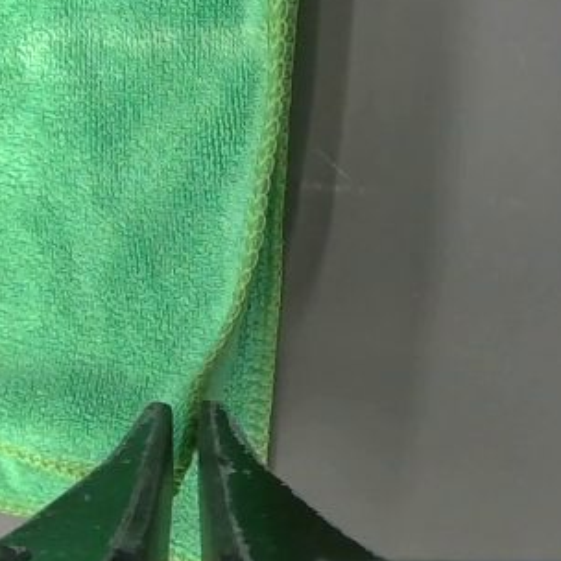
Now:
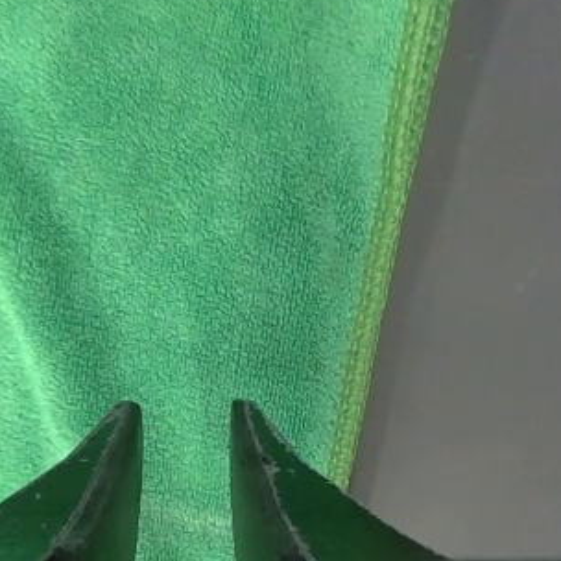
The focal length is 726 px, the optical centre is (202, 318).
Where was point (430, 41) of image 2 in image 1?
out of view
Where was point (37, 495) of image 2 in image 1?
on the gripper
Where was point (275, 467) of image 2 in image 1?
on the gripper
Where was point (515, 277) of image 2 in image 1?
out of view
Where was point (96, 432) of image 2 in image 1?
on the gripper
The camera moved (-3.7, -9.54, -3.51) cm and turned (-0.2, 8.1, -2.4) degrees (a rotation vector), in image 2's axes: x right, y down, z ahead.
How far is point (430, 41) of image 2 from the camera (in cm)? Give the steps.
Match in image 1: out of view, so can't triangulate
Depth ≈ 15.5 cm
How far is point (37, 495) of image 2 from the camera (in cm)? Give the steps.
Match in image 1: it moves with the camera, so can't triangulate
Depth ≈ 9.3 cm
